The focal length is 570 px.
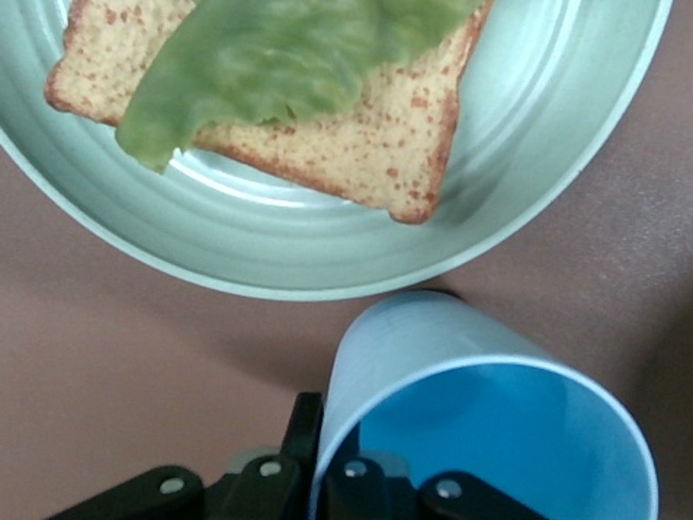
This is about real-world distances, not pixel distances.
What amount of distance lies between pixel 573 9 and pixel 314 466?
14.2cm

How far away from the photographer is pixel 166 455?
0.724ft

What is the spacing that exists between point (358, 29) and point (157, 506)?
11.1cm

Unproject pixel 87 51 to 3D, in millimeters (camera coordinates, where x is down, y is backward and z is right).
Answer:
(-57, -152, -70)

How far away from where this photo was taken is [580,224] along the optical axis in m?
0.185

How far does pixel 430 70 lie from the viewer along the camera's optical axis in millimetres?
150

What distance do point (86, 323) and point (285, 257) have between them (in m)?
0.083

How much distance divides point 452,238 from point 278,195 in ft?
0.185

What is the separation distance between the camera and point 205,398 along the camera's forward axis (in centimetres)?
21.2

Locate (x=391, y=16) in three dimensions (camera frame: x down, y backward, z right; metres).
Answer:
(-0.060, -0.136, 0.011)

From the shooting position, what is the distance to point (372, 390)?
0.412ft

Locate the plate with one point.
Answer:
(590, 114)

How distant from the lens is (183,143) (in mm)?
149

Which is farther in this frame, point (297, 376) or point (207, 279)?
point (297, 376)

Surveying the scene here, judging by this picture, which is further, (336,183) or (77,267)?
(77,267)

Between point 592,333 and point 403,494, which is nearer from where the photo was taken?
point 403,494

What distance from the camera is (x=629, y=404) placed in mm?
206

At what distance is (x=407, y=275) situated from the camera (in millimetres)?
165
